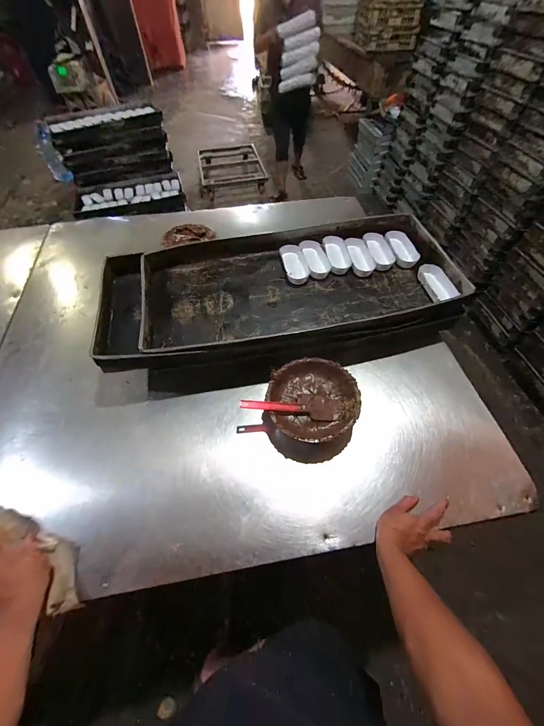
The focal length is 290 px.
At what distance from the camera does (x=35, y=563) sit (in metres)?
0.480

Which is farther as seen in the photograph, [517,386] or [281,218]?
[517,386]

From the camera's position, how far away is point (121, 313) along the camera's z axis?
78.4cm

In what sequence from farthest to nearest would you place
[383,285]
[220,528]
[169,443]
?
[383,285]
[169,443]
[220,528]

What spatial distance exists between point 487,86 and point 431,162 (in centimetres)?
47.8

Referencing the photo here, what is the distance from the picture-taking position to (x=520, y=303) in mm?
1669

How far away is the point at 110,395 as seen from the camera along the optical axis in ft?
2.406

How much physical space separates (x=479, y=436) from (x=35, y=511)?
3.129 feet

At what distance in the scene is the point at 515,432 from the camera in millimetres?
1672

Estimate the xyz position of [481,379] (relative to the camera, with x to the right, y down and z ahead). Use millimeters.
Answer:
(1344, 103, 1876)

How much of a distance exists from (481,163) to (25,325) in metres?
2.508

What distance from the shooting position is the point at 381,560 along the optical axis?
494mm

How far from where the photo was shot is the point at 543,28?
4.539 ft

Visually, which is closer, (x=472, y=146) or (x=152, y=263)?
(x=152, y=263)

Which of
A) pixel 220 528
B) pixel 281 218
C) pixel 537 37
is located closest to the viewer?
pixel 220 528

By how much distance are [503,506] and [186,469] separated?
0.649 m

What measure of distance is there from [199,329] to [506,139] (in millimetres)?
2105

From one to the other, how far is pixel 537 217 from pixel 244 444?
6.294 feet

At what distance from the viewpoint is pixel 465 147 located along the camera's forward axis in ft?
6.284

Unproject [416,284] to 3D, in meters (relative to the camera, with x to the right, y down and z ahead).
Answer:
(0.410, -0.222, 0.830)

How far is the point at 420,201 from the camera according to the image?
2.315 metres

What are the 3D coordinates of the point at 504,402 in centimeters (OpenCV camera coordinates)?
(140.9, 24.1, 177.1)

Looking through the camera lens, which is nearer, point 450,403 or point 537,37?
point 450,403
